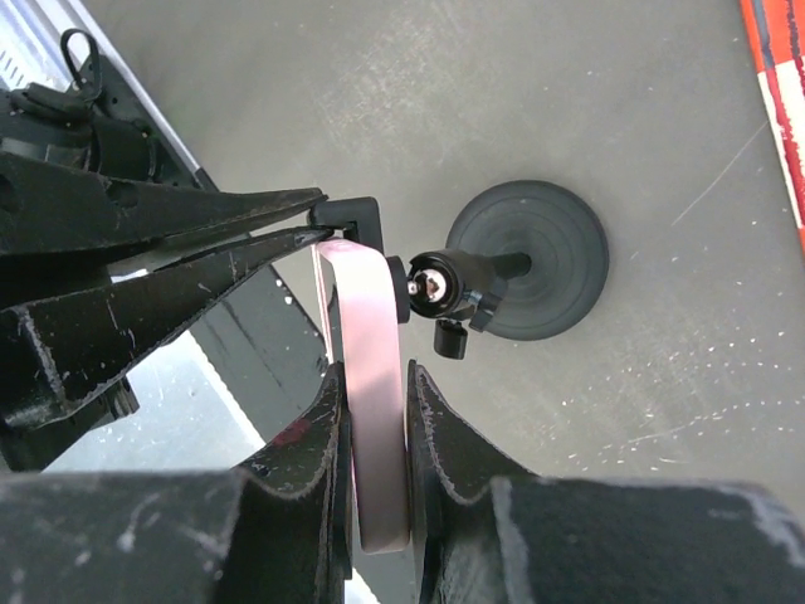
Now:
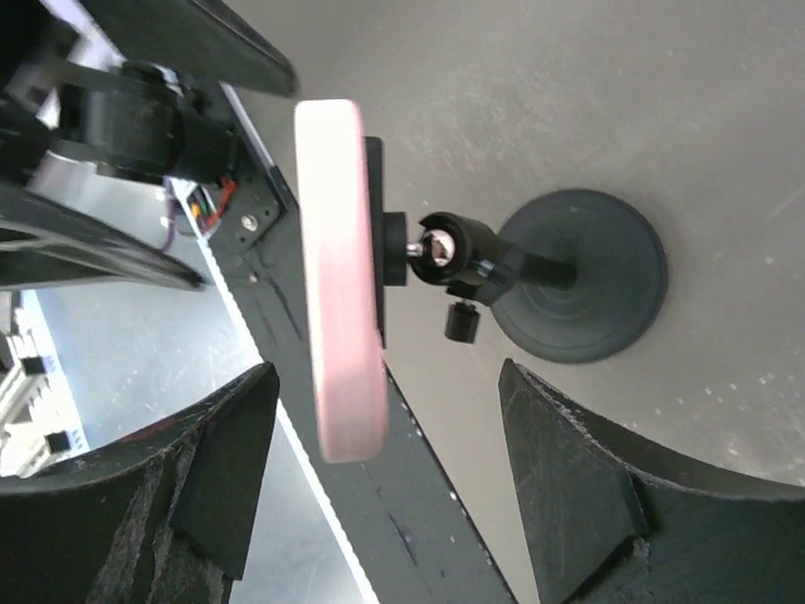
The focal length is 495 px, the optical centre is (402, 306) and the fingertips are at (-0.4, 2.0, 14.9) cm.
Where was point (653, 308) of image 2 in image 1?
[599, 289]
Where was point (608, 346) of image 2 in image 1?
[561, 324]
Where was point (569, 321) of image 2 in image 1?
[527, 303]
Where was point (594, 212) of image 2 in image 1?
[542, 203]
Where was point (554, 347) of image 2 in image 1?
[514, 327]
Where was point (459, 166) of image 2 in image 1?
[399, 173]
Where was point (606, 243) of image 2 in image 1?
[554, 233]
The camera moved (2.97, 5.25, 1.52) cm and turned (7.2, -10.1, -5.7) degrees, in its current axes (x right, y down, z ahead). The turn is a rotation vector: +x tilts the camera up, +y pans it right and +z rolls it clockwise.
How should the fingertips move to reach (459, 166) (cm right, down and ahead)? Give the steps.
In image 1: (399, 173)
Lens distortion: small
Corrected for the turn = (399, 173) rotated by (-7.2, 10.1, 5.7) degrees = (496, 241)
Disparity in y = 241 - 166 = 75 px
Pixels from centre = 241 - 306 = -65 px
Depth = (focal length * move down - pixels from centre * move ahead) / disparity = (495 * 5.25 - (-65) * 1.52) / 75 = (2598.75 - (-98.8)) / 75 = 2697.55 / 75 = 36.0 cm
Right of the camera = (x - centre x) * depth / focal length = (459 - 402) * 36.0 / 495 = 4.1 cm
Down from the camera = (y - centre y) * depth / focal length = (166 - 306) * 36.0 / 495 = -10.2 cm
Offset = (right, down, depth) - fingertips = (4.1, -10.2, 36.0) - (-0.4, 2.0, 14.9) = (4.5, -12.2, 21.1) cm
Between the fingers? no
